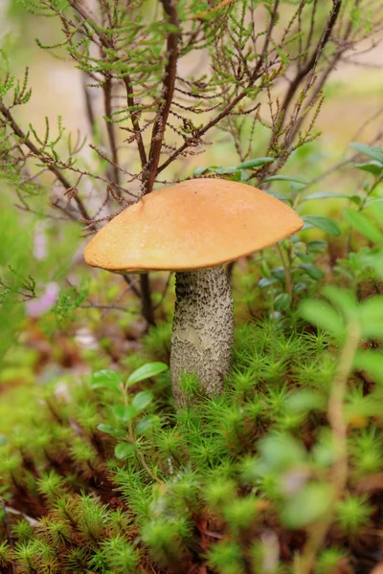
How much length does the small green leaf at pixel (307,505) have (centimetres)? 1.9 centimetres
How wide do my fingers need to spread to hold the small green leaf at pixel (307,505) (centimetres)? 1.1 centimetres
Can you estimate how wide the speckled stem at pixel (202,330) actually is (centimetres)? 3.0 centimetres
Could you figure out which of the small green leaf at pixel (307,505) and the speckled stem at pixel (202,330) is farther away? the speckled stem
